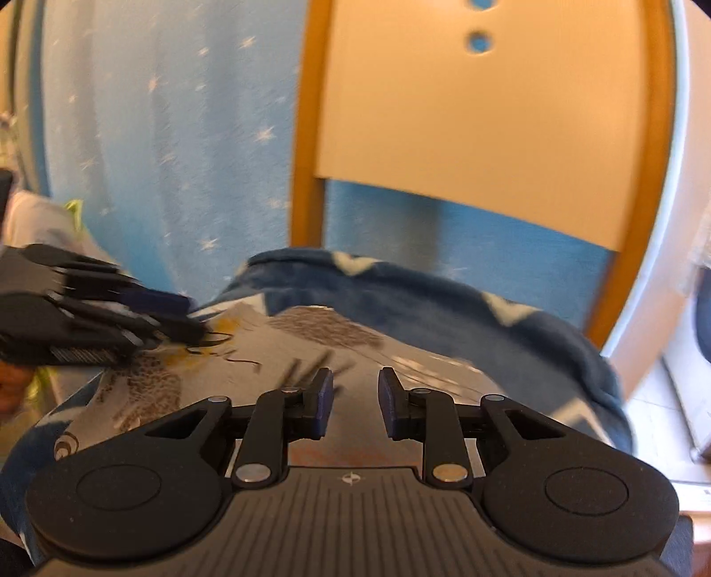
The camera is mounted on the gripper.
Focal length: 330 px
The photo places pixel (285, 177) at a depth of 423 mm.
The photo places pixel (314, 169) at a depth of 350 mm.
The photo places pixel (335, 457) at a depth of 148 mm.
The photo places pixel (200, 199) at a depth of 451 mm.
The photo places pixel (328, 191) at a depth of 398 mm.
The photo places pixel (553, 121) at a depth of 218 mm.
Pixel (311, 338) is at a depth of 216 mm.
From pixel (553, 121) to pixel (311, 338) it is 269 mm.
